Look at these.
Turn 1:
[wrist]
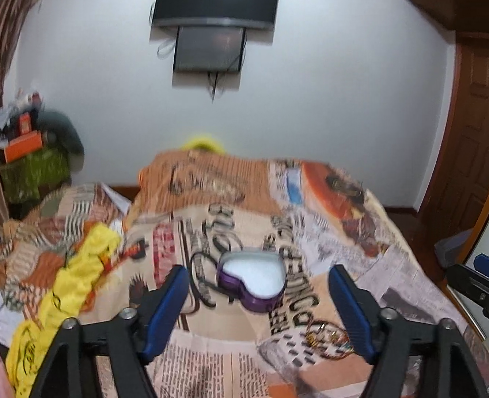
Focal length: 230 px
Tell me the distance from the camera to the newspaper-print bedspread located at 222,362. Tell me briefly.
Approximately 19.0 cm.
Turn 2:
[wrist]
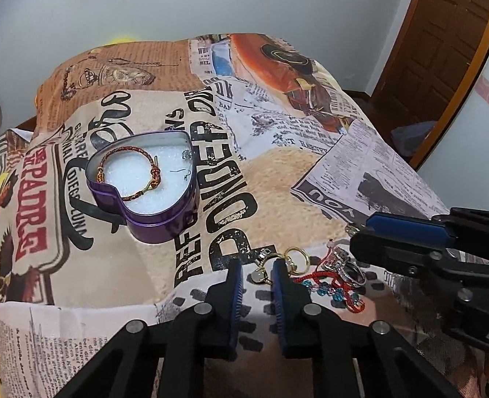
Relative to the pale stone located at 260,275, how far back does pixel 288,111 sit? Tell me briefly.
23.6 cm behind.
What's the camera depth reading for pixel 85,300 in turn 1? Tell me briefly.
Approximately 28.1 cm.
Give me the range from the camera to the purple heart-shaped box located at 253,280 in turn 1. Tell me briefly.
30.0 cm or so.
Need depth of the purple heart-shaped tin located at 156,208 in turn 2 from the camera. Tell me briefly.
15.5 cm.
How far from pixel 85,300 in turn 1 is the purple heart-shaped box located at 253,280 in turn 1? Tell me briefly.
29.1 cm or so.
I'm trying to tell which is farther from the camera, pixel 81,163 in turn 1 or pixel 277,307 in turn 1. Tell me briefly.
Pixel 81,163 in turn 1 is further.
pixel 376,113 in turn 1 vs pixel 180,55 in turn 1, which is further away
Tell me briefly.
My answer is pixel 376,113 in turn 1.
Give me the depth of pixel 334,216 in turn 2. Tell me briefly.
The camera is 16.3 cm from pixel 334,216 in turn 2.
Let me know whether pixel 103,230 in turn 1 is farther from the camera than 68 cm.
No.
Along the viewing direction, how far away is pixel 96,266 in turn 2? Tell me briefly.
About 13.5 cm from the camera.
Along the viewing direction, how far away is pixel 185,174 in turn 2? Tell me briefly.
It's 18.1 cm away.
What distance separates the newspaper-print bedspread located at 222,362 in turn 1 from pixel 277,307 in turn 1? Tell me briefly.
Best guess: 11.7 cm.
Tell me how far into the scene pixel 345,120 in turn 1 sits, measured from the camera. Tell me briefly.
It's about 143.1 cm away.
